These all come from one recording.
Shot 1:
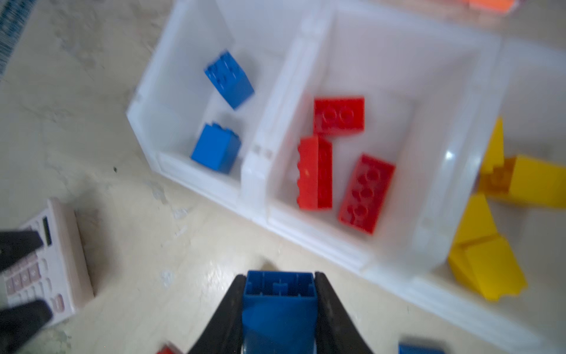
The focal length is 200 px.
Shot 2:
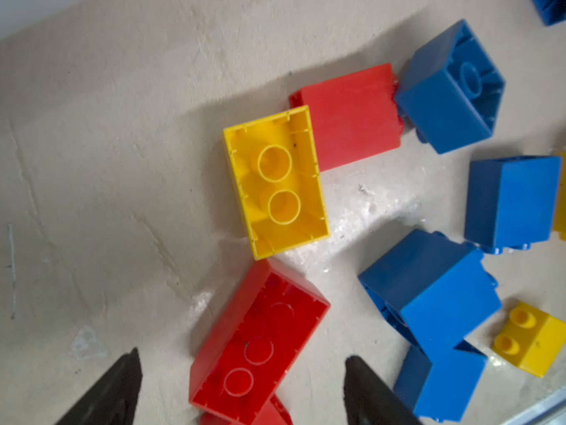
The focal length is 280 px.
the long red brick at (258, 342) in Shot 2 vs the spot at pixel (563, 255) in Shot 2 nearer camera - the long red brick at (258, 342) in Shot 2
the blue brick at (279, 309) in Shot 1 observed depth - 8.0 cm
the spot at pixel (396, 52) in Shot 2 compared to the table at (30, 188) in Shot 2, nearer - the table at (30, 188) in Shot 2
